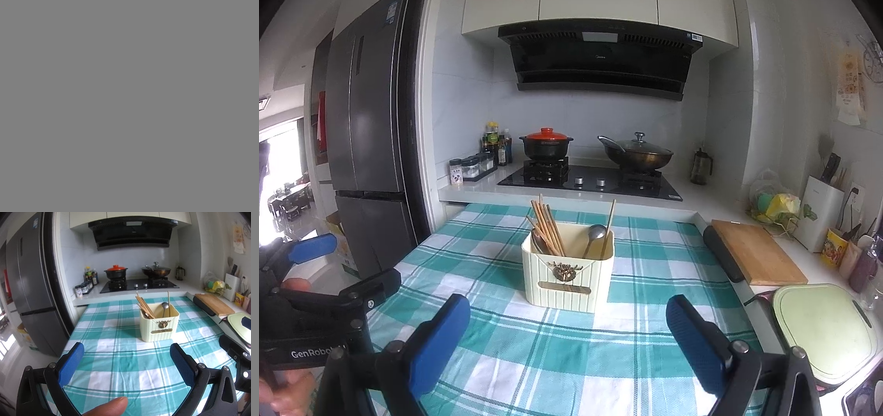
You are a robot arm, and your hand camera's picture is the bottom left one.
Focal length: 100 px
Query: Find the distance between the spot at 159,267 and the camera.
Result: Somewhere near 93.8 centimeters.
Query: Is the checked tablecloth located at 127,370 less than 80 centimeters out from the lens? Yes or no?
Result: Yes.
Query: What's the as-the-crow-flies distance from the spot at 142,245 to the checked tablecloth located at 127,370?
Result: About 125.1 centimeters apart.
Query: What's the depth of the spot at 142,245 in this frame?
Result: 102.5 centimeters from the camera.
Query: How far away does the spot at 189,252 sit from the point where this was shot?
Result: 87.2 centimeters.
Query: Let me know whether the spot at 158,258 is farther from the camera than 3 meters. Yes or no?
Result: No.
